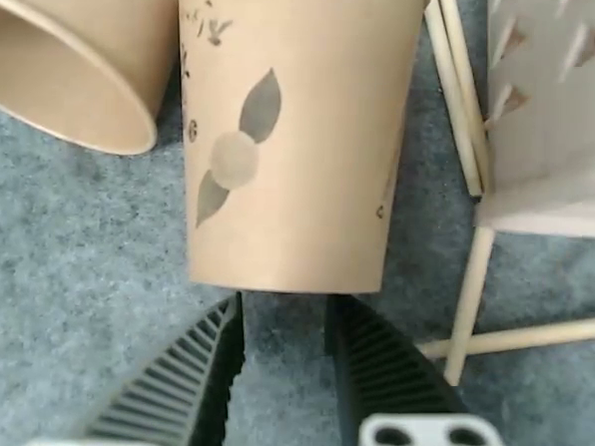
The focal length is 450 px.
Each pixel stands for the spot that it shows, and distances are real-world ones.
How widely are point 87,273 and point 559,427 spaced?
0.140m

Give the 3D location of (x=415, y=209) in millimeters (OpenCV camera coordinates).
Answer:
(34, -4, 132)

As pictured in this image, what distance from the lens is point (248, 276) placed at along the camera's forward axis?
0.279 ft

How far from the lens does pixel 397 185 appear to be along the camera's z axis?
134 mm

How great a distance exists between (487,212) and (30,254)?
5.38 inches

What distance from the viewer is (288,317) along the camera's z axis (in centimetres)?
13.2

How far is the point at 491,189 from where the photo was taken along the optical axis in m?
0.122

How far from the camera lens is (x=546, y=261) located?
126 mm

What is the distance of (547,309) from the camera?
0.125m

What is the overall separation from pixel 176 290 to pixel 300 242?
0.215ft

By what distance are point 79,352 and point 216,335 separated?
0.062 m

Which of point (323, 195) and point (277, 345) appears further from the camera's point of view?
point (277, 345)

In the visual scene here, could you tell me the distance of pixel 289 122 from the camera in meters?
0.082

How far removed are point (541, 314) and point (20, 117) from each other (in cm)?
16.5

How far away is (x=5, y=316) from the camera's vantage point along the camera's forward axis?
14.1 centimetres

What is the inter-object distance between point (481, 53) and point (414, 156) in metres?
0.036

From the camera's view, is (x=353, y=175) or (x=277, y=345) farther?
(x=277, y=345)

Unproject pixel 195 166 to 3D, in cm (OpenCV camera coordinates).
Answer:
(-2.1, -1.2, 9.1)

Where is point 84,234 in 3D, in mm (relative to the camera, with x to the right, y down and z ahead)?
(-67, 4, 142)

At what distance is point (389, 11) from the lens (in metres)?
0.085

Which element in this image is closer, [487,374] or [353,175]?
[353,175]
